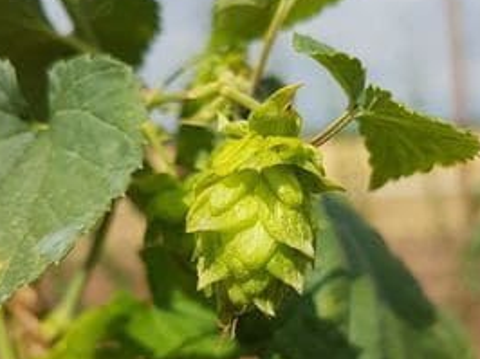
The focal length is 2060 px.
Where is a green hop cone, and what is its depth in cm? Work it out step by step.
Position in the image: (257, 211)
Endpoints: (231, 323), (284, 87)
Size in pixels = √((284 - 231)² + (323 - 87)²) = 242 px
Physical size ≈ 4.1 cm
Depth = focal length · physical size / size in pixels = 2060 · 4.1 / 242 = 34.9 cm
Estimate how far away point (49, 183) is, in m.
0.381
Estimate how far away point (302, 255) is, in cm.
35.4
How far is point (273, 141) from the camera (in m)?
0.350
